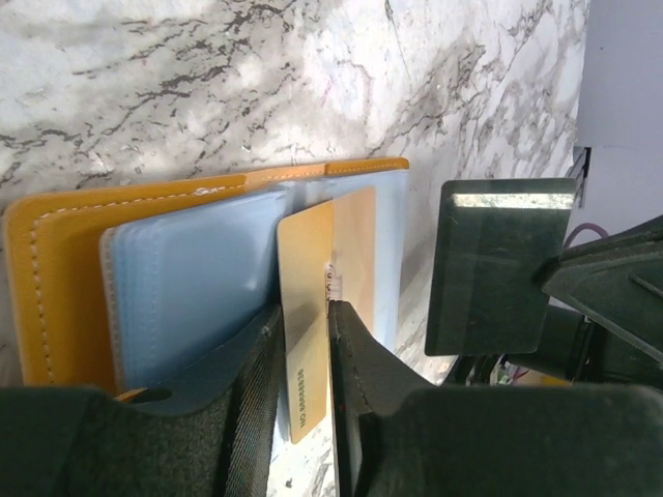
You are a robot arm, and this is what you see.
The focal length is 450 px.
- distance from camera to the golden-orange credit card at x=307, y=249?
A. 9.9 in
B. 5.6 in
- B. 5.6 in
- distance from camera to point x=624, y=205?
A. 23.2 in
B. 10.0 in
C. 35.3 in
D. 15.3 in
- A. 23.2 in
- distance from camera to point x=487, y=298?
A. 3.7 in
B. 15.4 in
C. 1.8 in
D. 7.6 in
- D. 7.6 in
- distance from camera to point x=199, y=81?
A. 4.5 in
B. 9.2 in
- A. 4.5 in
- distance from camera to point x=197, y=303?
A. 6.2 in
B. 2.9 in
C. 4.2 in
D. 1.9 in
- C. 4.2 in
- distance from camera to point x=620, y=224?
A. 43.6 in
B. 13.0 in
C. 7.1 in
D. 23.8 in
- D. 23.8 in
